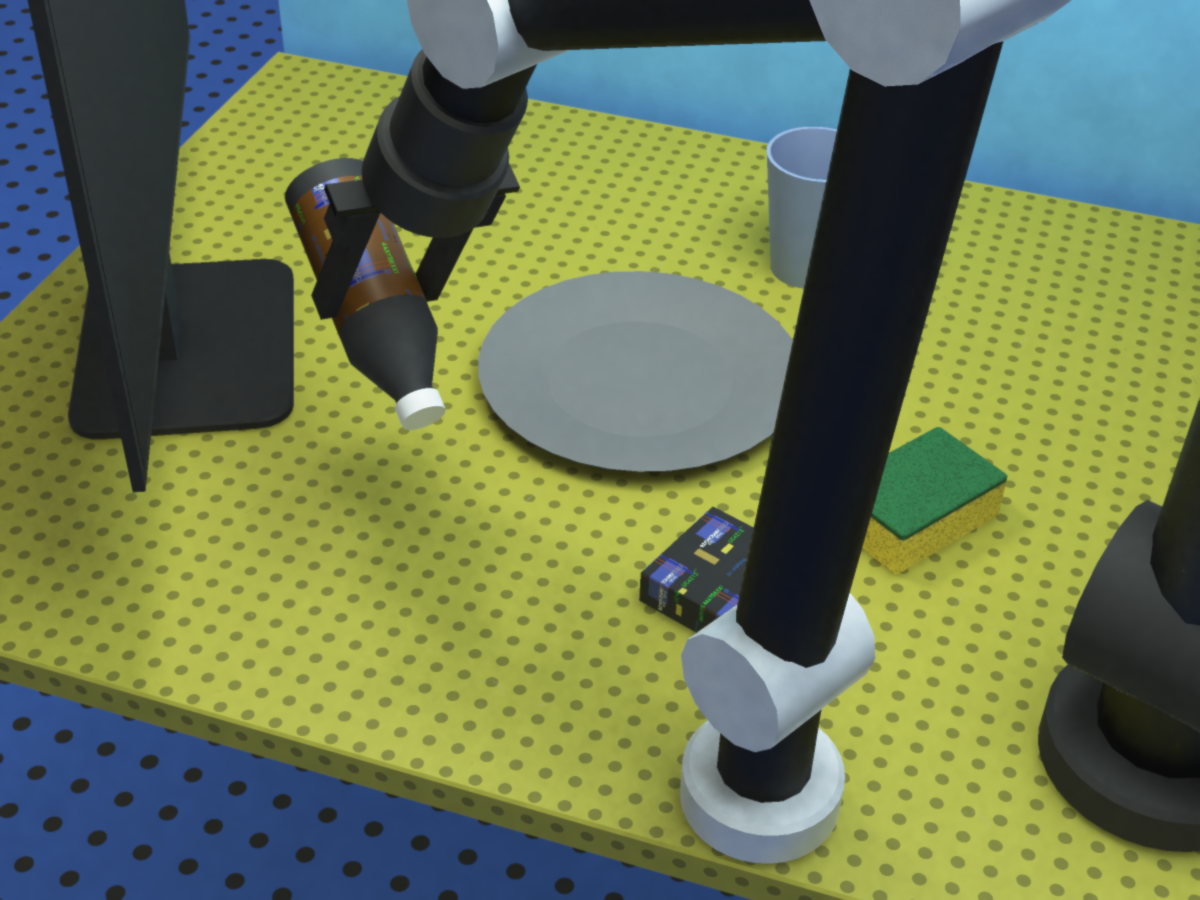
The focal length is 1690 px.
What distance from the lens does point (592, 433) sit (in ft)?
4.234

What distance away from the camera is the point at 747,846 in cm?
99.2

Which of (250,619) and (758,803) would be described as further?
(250,619)

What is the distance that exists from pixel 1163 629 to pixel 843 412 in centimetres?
28.6

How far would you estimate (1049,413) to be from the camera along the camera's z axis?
1.332m

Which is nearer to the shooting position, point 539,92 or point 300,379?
point 300,379

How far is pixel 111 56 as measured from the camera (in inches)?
41.41

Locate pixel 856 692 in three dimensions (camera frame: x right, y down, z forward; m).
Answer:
(0.168, 0.159, 1.108)

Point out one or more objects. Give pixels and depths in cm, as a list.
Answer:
- plate (636, 370): 135.5 cm
- bottle (374, 300): 108.8 cm

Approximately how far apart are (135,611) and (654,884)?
0.840m

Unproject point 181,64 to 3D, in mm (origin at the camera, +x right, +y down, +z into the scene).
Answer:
(-354, -326, 1433)

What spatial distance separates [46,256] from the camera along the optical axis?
8.784 ft

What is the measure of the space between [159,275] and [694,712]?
19.12 inches

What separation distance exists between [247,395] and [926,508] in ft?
1.717

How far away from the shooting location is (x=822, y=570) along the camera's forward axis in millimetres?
862

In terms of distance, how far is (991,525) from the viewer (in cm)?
123.2

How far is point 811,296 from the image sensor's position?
2.499 feet

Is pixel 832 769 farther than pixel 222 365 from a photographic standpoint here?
No
